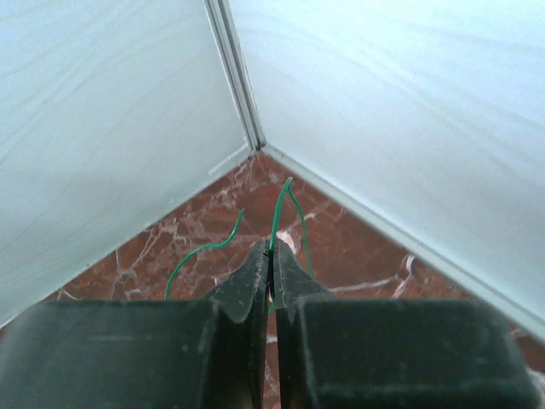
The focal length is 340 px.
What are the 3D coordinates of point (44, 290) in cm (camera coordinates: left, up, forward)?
(43.7, -15.8, 62.8)

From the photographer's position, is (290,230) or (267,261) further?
(290,230)

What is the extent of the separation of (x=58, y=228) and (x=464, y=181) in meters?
0.669

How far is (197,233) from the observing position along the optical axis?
633 mm

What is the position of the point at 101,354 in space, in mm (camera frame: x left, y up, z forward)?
(16, -14, 31)

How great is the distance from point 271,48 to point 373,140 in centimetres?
22.7

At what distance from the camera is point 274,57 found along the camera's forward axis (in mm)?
550

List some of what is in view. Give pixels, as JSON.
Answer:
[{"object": "thin green wire", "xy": [279, 203]}]

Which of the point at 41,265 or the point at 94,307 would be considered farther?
the point at 41,265

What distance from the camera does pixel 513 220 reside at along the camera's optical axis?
14.61 inches

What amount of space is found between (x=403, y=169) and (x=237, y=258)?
0.305m

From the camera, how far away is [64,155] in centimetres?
55.5

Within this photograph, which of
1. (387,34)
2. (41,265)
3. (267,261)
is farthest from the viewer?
(41,265)

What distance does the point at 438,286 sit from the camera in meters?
0.483

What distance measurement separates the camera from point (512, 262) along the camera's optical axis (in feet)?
1.338

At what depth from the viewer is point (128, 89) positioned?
56.5 centimetres

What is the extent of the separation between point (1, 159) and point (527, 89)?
668 mm

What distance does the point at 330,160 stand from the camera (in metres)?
0.605
